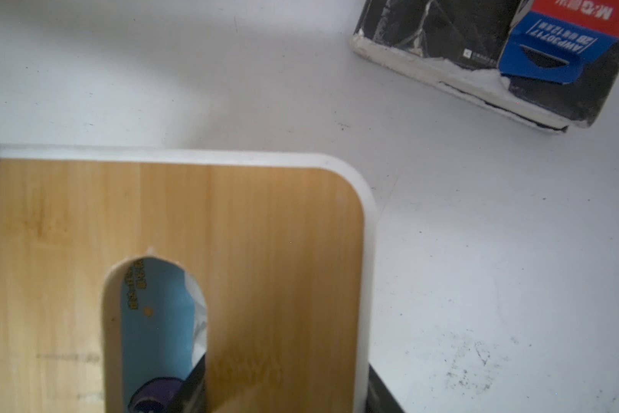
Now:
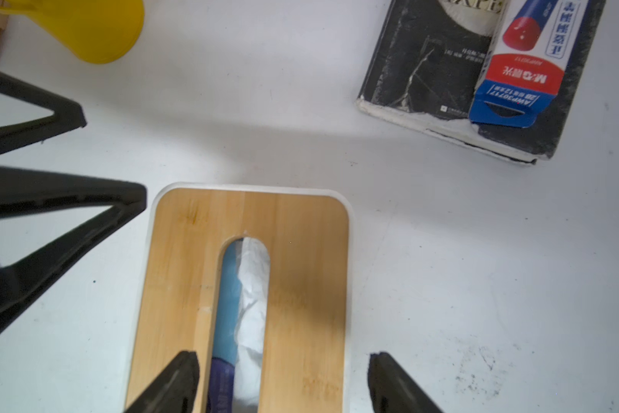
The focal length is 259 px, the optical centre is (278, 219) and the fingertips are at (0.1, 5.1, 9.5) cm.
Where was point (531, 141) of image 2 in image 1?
[570, 103]
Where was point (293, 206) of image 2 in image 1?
[247, 194]
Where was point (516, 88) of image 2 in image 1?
[569, 26]
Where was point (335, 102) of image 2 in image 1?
[323, 39]
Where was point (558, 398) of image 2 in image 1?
[548, 389]
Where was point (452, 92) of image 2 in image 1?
[481, 30]
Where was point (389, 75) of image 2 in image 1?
[399, 1]
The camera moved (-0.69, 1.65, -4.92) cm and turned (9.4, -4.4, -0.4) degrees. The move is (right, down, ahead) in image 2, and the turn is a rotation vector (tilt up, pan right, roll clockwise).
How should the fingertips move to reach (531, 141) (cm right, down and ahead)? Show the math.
In image 1: (570, 103)
Lens distortion: small
Without the rotation = (570, 103) rotated by (-9.4, 4.4, 0.4) degrees = (600, 145)
Parallax in x = 600 − 531 = 69 px
Pixels from centre = 600 − 278 = 322 px
Depth = (focal length × move right − pixels from centre × move ahead) / parallax = (259 × (-0.69) − 322 × (-4.92)) / 69 = (-178.71 − (-1584.24)) / 69 = 1405.53 / 69 = 20.4 cm
Right of the camera ≈ 20.0 cm
Down from the camera ≈ -5.7 cm
From the fingertips = (right, down, depth) − fingertips = (20.0, -5.7, 20.4) − (0.1, 5.1, 9.5) = (19.9, -10.8, 10.9) cm
Between the fingers? no
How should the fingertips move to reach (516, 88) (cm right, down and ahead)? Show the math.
In image 1: (569, 26)
Lens distortion: small
Without the rotation = (569, 26) rotated by (-9.4, 4.4, 0.4) degrees = (585, 74)
Parallax in x = 585 − 516 = 69 px
Pixels from centre = 585 − 278 = 307 px
Depth = (focal length × move right − pixels from centre × move ahead) / parallax = (259 × (-0.69) − 307 × (-4.92)) / 69 = (-178.71 − (-1510.44)) / 69 = 1331.73 / 69 = 19.3 cm
Right of the camera ≈ 17.9 cm
Down from the camera ≈ -9.1 cm
From the fingertips = (right, down, depth) − fingertips = (17.9, -9.1, 19.3) − (0.1, 5.1, 9.5) = (17.8, -14.2, 9.8) cm
Between the fingers? no
